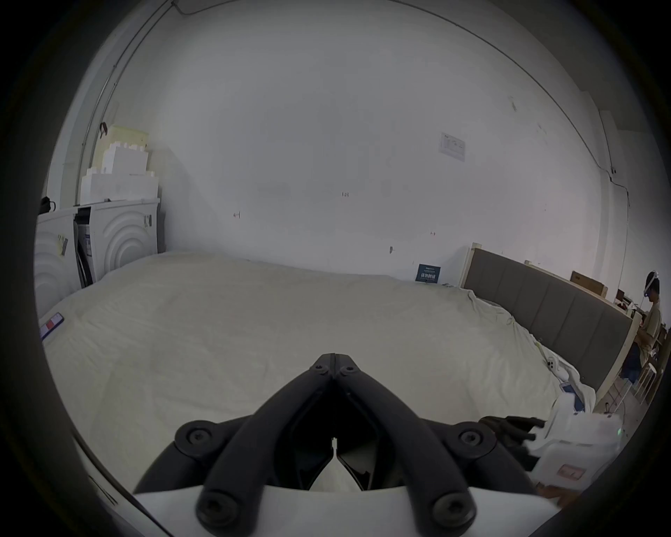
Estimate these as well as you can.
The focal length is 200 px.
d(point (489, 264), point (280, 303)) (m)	1.180
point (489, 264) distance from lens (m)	0.979
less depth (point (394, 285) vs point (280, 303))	point (280, 303)
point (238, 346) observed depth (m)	0.425
